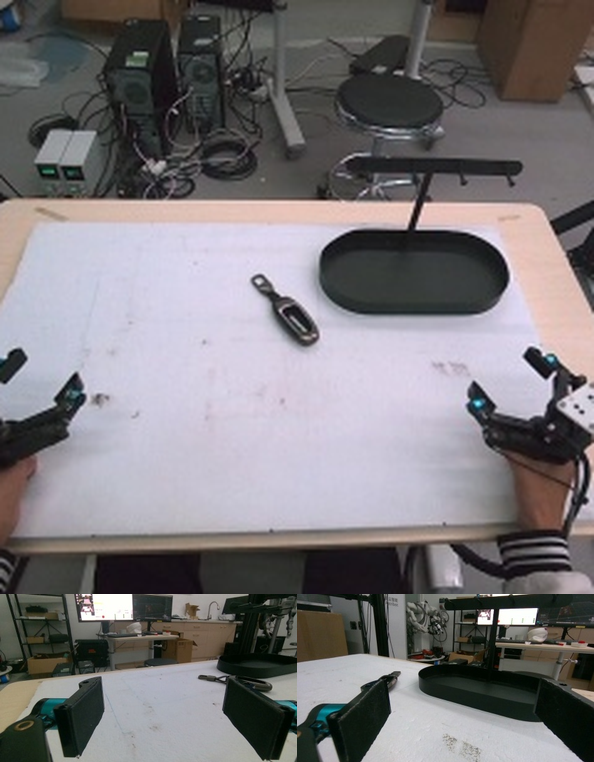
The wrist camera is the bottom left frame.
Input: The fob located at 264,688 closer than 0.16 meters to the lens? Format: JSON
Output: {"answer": false}
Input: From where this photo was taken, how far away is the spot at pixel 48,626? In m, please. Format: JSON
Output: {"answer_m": 2.87}
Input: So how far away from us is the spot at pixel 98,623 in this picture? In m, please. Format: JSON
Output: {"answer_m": 2.99}
